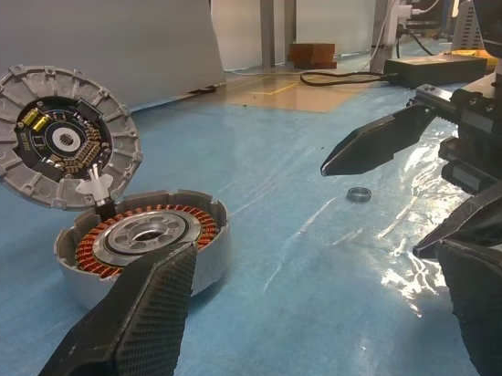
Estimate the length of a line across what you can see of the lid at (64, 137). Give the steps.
Actual size ≈ 8.5 cm
Edge pixels: (64, 69), (64, 209)
Apparent size = 209 − 69 = 140 px
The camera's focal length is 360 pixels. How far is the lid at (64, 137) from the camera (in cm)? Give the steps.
Depth = focal length × actual size ÷ apparent size = 360 × 8.5 ÷ 140 = 21.9 cm
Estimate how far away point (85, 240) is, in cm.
20.6
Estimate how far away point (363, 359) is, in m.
0.16
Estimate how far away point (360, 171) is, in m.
0.22
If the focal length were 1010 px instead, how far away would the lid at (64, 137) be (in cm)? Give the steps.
Depth = focal length × actual size ÷ apparent size = 1010 × 8.5 ÷ 140 = 61.3 cm
